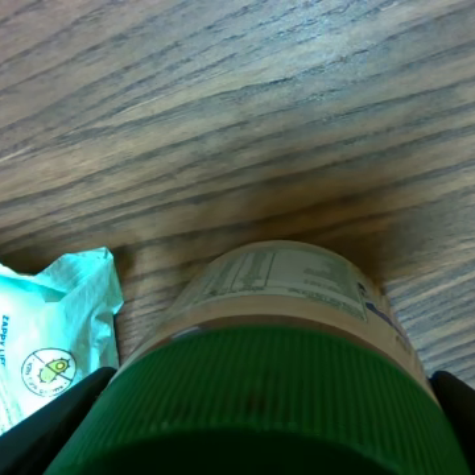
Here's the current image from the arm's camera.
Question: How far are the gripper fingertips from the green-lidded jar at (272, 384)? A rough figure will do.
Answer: Something like 4 cm.

